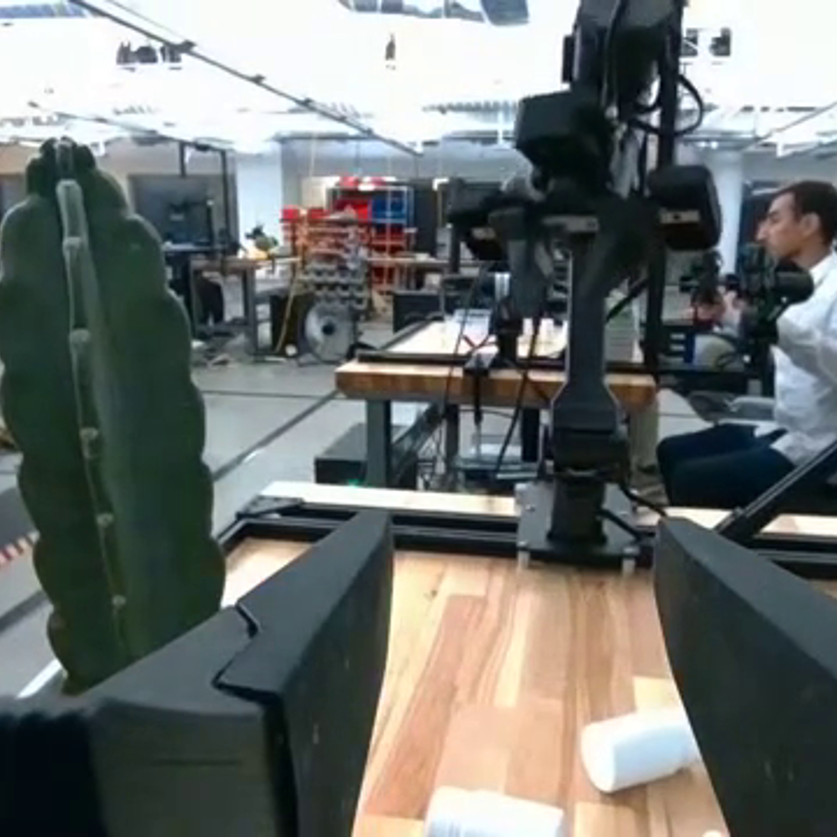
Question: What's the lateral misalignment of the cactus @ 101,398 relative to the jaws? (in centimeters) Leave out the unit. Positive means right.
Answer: -14

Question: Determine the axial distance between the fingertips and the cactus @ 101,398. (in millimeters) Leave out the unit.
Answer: 148

